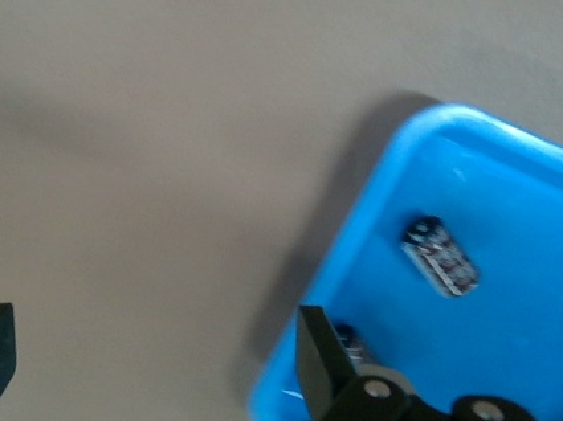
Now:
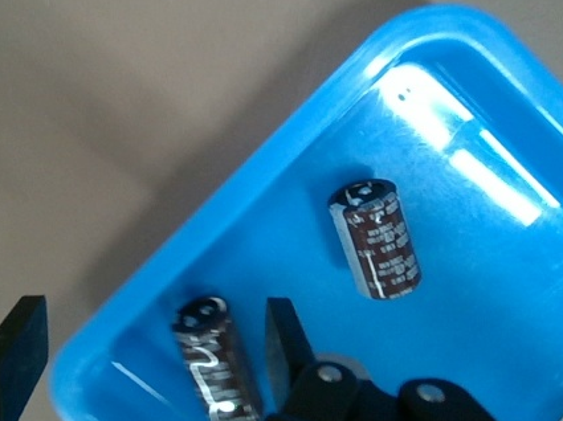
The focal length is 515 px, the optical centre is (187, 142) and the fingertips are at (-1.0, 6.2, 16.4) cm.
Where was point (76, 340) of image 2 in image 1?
[258, 383]
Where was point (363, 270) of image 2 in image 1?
[436, 280]
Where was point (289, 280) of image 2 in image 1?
[389, 298]
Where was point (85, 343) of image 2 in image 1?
[265, 383]
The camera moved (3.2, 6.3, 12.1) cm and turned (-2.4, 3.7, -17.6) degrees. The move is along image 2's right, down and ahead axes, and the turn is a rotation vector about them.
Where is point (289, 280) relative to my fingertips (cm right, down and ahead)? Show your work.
Same point in image 1: (389, 298)
Lens distortion: small, but the point shifts too little to triangulate reliably
Estimated depth ≈ 25.5 cm
Right of the camera = (x - centre x) · depth / focal length = (289 - 187) · 25.5 / 515 = 5.1 cm
Down from the camera = (y - centre y) · depth / focal length = (280 - 142) · 25.5 / 515 = 6.8 cm
From the fingertips = (right, down, depth) - fingertips = (5.1, 6.8, 25.5) - (-1.0, 6.2, 16.4) = (6.1, 0.6, 9.1) cm
Is that point where the fingertips would close? no
